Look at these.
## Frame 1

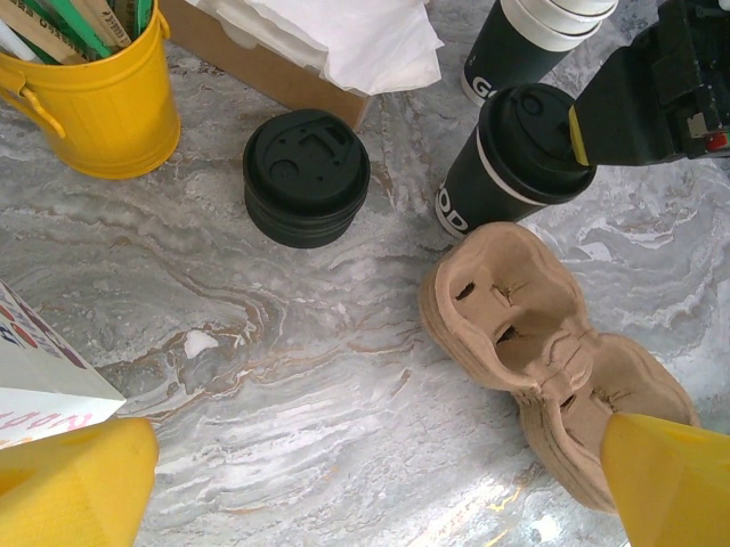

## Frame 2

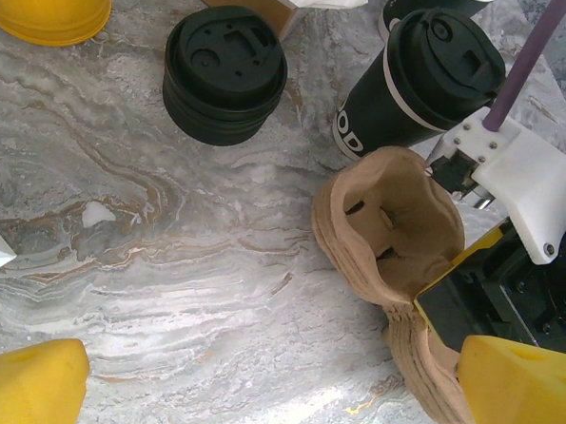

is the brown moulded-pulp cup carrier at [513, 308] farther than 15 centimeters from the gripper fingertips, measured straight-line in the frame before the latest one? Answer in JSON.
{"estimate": true}

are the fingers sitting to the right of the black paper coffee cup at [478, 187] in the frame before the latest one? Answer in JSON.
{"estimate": false}

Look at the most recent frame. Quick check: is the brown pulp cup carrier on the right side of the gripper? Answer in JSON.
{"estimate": true}

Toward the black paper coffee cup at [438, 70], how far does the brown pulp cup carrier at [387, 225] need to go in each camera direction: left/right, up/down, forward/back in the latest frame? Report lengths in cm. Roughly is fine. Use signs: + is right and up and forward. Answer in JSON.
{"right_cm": 1, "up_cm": 10, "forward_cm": -7}

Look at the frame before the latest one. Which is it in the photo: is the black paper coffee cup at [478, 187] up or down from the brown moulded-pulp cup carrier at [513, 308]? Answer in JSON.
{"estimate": "up"}

